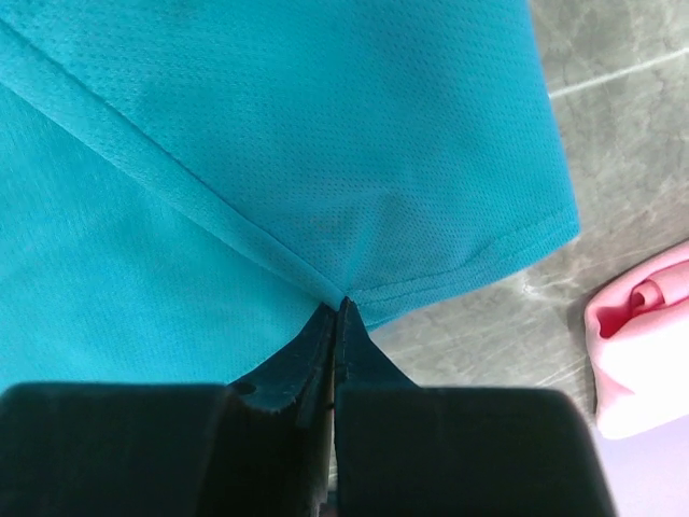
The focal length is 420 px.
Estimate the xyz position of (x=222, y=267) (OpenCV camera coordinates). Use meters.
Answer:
(-0.040, 0.003, 0.129)

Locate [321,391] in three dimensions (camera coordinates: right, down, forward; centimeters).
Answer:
(-0.5, 2.4, 7.4)

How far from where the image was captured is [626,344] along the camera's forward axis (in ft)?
0.625

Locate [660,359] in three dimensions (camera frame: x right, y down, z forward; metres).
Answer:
(0.151, 0.050, 0.206)

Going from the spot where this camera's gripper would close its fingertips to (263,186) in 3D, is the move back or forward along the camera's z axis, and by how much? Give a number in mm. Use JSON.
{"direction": "back", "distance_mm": 37}

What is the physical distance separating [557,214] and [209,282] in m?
0.115

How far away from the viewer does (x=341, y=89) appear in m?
0.099

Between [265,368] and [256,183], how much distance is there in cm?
4.9

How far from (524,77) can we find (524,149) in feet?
0.068

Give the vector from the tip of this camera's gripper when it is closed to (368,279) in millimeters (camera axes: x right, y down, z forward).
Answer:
(11, -11, -7)

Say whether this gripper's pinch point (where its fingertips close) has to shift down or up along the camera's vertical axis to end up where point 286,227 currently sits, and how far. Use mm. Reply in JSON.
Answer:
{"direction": "up", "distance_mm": 27}

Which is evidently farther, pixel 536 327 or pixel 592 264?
pixel 536 327

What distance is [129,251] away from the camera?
0.118 m

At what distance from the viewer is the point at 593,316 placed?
7.79 inches

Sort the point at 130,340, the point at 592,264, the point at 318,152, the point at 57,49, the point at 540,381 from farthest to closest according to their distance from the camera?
1. the point at 540,381
2. the point at 592,264
3. the point at 130,340
4. the point at 318,152
5. the point at 57,49

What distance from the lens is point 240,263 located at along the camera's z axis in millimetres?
129

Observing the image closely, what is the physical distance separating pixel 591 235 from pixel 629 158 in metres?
0.036

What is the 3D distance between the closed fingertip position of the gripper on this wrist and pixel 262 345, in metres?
0.032

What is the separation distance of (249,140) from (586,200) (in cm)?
12.2

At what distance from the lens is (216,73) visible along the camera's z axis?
0.091 meters

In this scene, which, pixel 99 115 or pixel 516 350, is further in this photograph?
pixel 516 350

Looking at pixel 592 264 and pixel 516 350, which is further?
pixel 516 350

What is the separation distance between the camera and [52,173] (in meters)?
0.099

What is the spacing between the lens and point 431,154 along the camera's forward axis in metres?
0.115

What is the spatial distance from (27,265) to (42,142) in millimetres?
39

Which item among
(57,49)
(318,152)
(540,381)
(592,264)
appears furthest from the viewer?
(540,381)

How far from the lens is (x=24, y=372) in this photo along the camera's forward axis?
14.1 cm
